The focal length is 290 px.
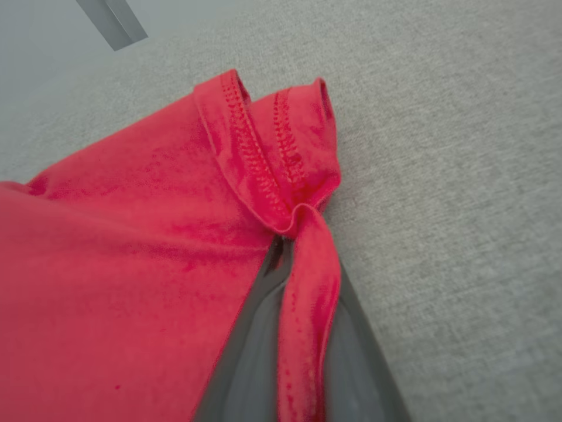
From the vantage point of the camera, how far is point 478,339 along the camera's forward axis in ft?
0.233

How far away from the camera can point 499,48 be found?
0.397ft

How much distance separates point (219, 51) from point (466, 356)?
0.198 metres

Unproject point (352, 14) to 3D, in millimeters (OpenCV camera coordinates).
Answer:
(43, -118, 169)

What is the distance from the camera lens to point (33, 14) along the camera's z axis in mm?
482

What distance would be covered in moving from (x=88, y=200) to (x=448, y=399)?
0.460ft

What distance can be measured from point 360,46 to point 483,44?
5.6 centimetres

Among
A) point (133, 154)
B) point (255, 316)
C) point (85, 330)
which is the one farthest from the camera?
point (133, 154)

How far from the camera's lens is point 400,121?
4.44 inches

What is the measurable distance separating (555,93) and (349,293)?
111 mm

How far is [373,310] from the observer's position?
80 millimetres

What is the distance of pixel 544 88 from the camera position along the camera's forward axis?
0.339 ft

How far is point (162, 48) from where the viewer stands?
0.218 m

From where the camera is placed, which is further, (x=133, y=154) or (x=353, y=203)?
(x=133, y=154)

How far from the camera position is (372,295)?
3.24 inches

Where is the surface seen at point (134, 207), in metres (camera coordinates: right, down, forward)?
(-0.057, -0.001, 0.114)

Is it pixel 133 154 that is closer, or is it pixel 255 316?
pixel 255 316

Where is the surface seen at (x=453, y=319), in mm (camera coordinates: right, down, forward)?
(46, 29, 75)

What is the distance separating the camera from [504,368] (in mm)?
67

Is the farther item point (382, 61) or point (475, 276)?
point (382, 61)

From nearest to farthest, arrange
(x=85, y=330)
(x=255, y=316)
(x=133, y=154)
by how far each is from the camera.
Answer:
(x=255, y=316)
(x=85, y=330)
(x=133, y=154)

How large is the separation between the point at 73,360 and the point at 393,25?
0.201 m

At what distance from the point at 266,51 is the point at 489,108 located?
12.1 centimetres
